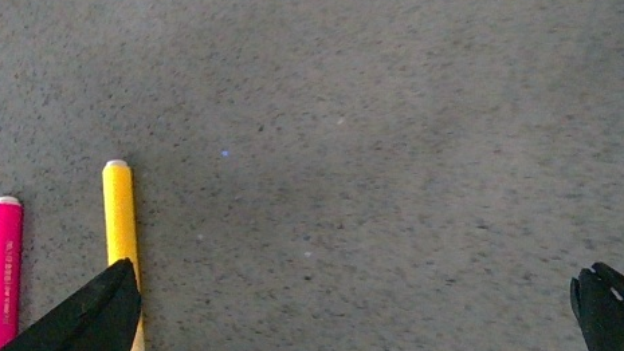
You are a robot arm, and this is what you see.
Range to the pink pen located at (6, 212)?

The depth of the pink pen located at (6, 212) is 32.4cm.

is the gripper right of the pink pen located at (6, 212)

yes

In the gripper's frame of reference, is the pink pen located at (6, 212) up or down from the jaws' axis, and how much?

The TCP, moving up or down in the end effector's frame to center on the pink pen located at (6, 212), needs to go 12.1cm down.

